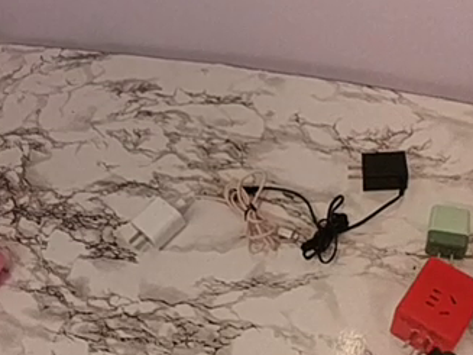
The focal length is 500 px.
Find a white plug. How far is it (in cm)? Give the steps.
Location: (155, 226)
Edges: (130, 247), (175, 208)
Span in pixels = √((175 − 130)² + (247 − 208)²) = 60 px
Real span ≈ 6.5 cm
Depth = focal length × real span ÷ span in pixels = 500 × 6.5 ÷ 60 = 54.2 cm
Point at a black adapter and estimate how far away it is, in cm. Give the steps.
Location: (384, 168)
Edges: (385, 152), (385, 190)
Span in pixels = 190 − 152 = 38 px
Real span ≈ 4.0 cm
Depth = focal length × real span ÷ span in pixels = 500 × 4.0 ÷ 38 = 52.6 cm
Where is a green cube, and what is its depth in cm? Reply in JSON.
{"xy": [449, 229], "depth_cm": 42.7}
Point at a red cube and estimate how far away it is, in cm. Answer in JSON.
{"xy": [439, 306], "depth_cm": 35.1}
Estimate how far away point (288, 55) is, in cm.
66.7
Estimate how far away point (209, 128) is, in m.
0.637
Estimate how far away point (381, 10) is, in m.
0.546
